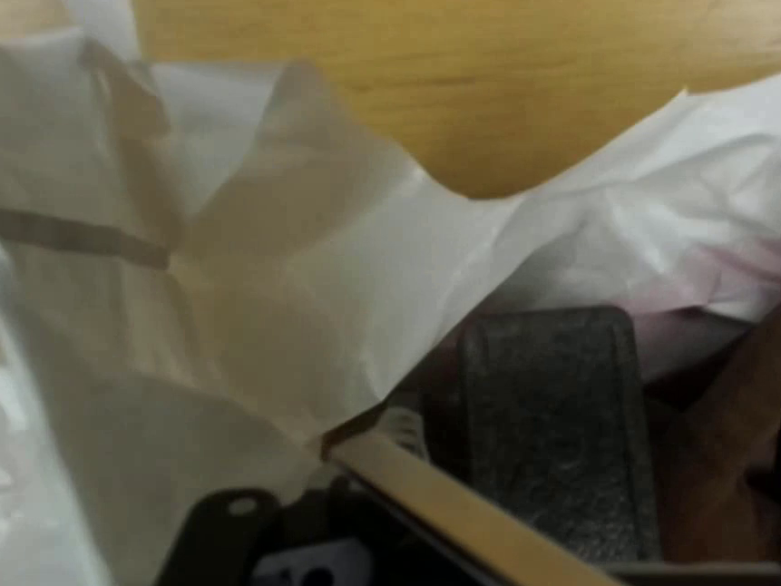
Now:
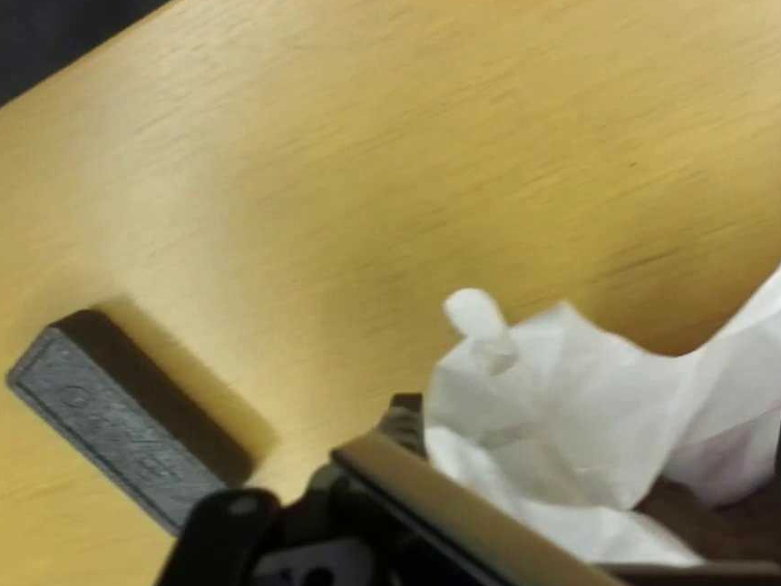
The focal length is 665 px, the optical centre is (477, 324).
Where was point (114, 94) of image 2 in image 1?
out of view
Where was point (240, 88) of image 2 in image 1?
out of view
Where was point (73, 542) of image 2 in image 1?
out of view
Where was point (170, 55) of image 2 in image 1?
out of view
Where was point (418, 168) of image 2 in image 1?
out of view
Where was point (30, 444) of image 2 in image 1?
out of view
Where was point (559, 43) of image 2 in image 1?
out of view
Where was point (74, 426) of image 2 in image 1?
out of view
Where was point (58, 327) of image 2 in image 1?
out of view
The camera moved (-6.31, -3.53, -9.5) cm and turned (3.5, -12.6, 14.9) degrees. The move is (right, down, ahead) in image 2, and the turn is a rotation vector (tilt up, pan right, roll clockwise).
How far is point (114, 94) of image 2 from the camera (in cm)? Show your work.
Match in image 1: out of view, so can't triangulate
Estimated depth: about 32.1 cm
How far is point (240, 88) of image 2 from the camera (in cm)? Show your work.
Match in image 1: out of view, so can't triangulate
Estimated depth: about 31.3 cm
